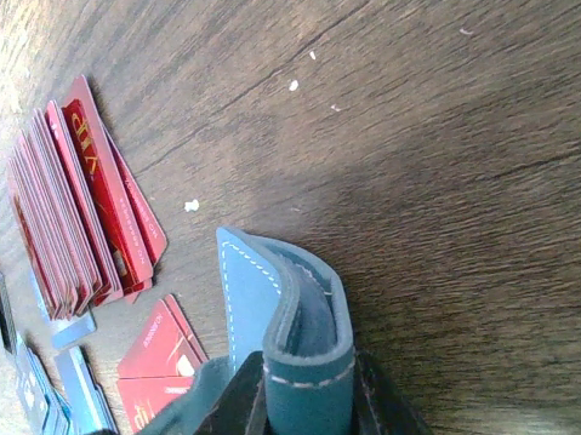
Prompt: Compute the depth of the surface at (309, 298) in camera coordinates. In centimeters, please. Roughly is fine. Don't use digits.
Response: Eight centimetres.

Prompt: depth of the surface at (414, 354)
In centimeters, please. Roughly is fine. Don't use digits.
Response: Eleven centimetres.

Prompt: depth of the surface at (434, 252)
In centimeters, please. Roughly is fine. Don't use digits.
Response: Ten centimetres.

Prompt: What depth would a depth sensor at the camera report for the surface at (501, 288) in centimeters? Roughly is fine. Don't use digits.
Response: Nine centimetres.

